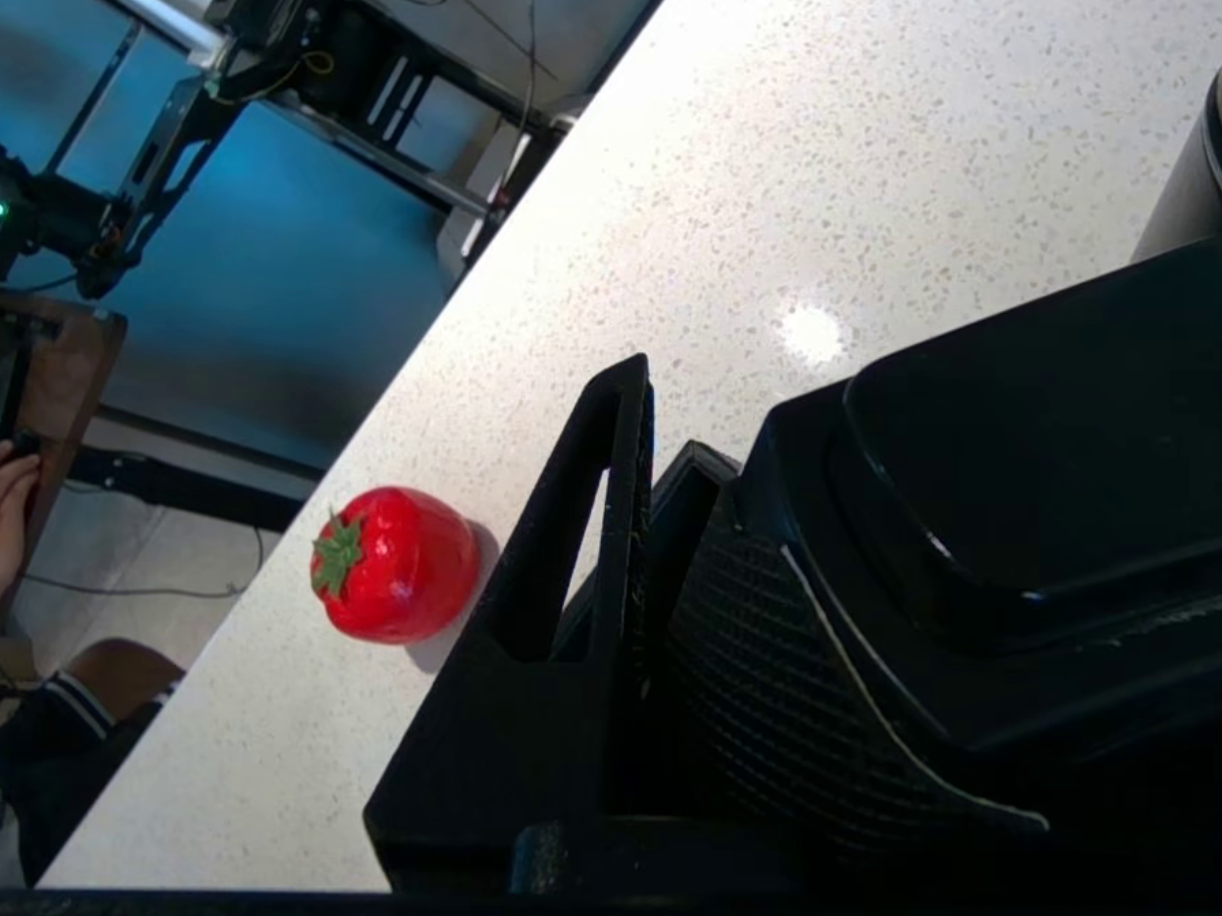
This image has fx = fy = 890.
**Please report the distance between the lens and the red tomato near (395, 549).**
It's roughly 416 millimeters from the lens.

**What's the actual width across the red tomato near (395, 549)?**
About 80 millimeters.

